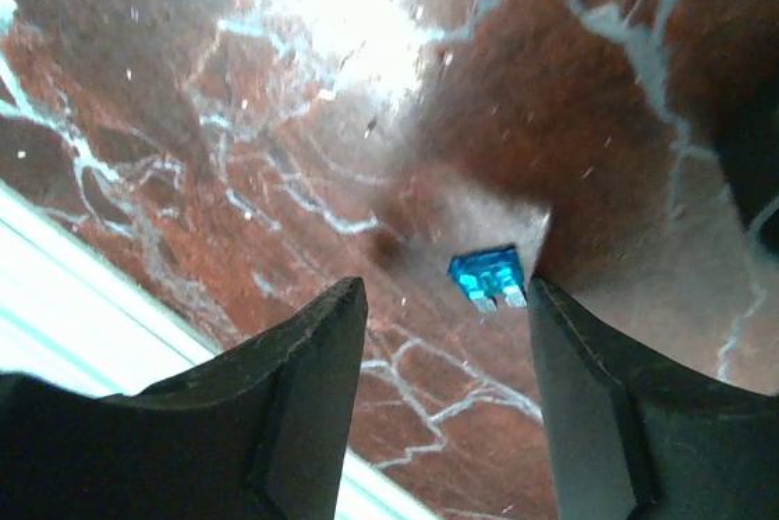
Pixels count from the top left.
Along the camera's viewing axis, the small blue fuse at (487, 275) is 145 millimeters out.
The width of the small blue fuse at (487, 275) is 18 millimeters.
